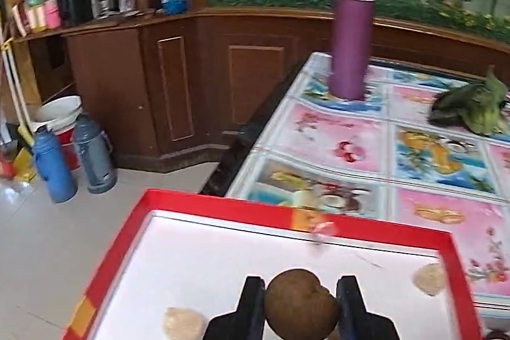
<question>In terms of actual size, which is smaller: the purple bottle seen at (354, 3) or the brown round fruit seen at (300, 309)?
[A] the purple bottle
[B] the brown round fruit</question>
<answer>[B]</answer>
<question>Picture-wise, is the purple bottle seen at (354, 3) up or down from the brown round fruit seen at (300, 309)?
[A] down
[B] up</question>
<answer>[B]</answer>
<question>To reach the brown round fruit seen at (300, 309), which is stationary, would the purple bottle seen at (354, 3) move closer to the camera or farther from the camera?
[A] farther
[B] closer</question>
<answer>[B]</answer>
